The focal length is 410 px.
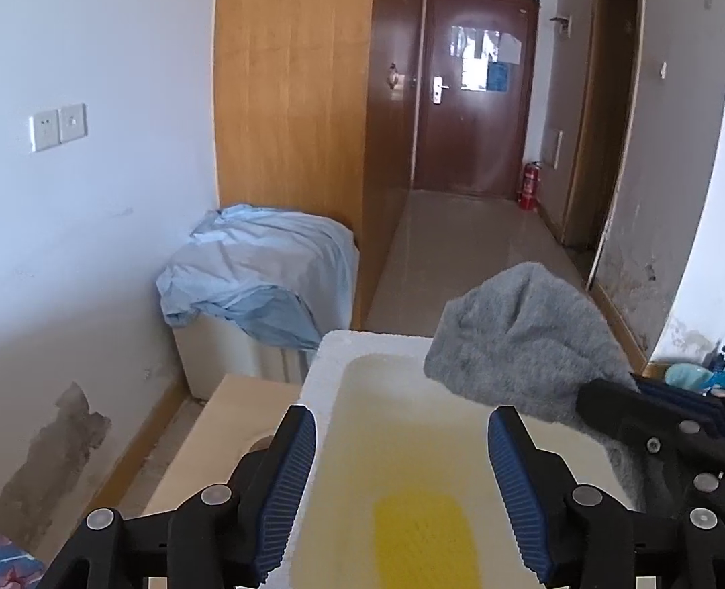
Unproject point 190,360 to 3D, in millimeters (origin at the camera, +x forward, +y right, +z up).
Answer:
(1308, -589, -218)

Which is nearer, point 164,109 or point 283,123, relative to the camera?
point 164,109

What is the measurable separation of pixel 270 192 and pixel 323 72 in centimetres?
49.3

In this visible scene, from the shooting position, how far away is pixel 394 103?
2005mm

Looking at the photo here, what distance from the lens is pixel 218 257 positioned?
1.27 metres

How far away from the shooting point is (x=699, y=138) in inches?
43.10

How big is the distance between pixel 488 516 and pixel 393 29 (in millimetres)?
1961

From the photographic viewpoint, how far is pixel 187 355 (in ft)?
4.25

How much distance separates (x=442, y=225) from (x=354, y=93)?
1889 millimetres

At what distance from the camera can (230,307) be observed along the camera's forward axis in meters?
1.15

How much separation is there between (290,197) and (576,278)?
184.7 centimetres

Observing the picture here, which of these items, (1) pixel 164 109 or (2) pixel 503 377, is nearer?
(2) pixel 503 377

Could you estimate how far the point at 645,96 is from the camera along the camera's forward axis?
1490 mm

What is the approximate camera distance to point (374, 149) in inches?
62.08

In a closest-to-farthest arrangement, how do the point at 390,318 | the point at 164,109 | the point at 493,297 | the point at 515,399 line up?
the point at 515,399, the point at 493,297, the point at 164,109, the point at 390,318

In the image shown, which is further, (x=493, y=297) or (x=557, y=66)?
(x=557, y=66)

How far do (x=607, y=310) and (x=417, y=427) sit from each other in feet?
6.78

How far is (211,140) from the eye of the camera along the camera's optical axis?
4.669ft

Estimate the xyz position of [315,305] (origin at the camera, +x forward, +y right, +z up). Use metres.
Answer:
(1.242, -0.143, -0.032)

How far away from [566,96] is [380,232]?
2.07m

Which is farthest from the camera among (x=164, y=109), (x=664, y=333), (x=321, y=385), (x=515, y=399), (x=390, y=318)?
(x=390, y=318)

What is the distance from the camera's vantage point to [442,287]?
221.2cm

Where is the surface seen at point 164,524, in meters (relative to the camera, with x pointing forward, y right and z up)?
(0.073, -0.045, -0.049)
